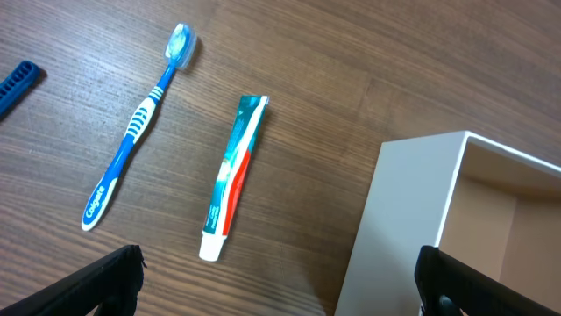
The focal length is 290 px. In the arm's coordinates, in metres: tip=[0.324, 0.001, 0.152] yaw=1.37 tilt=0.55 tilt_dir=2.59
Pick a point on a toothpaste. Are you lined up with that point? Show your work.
Toothpaste: at (229, 184)
Where the gripper would land: (242, 206)
Gap right in the image ≈ -0.012 m
Gap up in the image ≈ 0.020 m
Image right, in the arm's axes = (cos(yaw), sin(yaw)) = (cos(1.37), sin(1.37)) = (0.199, 0.980)
Image up, in the arm's axes = (-sin(yaw), cos(yaw)) = (-0.980, 0.199)
Move = gap right × image right + gap up × image up = -0.012 × (0.199, 0.980) + 0.020 × (-0.980, 0.199) = (-0.022, -0.008) m
New position = tip + move = (0.324, 0.001) + (-0.022, -0.008) = (0.302, -0.007) m
Distance to move = √((-0.022)² + (-0.008)²) = 0.023 m
Lined up (within 0.02 m)? 0.023 ≥ 0.02, so no
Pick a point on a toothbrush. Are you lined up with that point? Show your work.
Toothbrush: at (181, 42)
Where the gripper would land: (242, 206)
Gap right in the image ≈ -0.052 m
Gap up in the image ≈ 0.133 m
Image right, in the arm's axes = (cos(yaw), sin(yaw)) = (cos(1.37), sin(1.37)) = (0.199, 0.980)
Image up, in the arm's axes = (-sin(yaw), cos(yaw)) = (-0.980, 0.199)
Move = gap right × image right + gap up × image up = -0.052 × (0.199, 0.980) + 0.133 × (-0.980, 0.199) = (-0.141, -0.024) m
New position = tip + move = (0.324, 0.001) + (-0.141, -0.024) = (0.183, -0.023) m
Distance to move = √((-0.141)² + (-0.024)²) = 0.143 m
Lined up (within 0.02 m)? 0.143 ≥ 0.02, so no
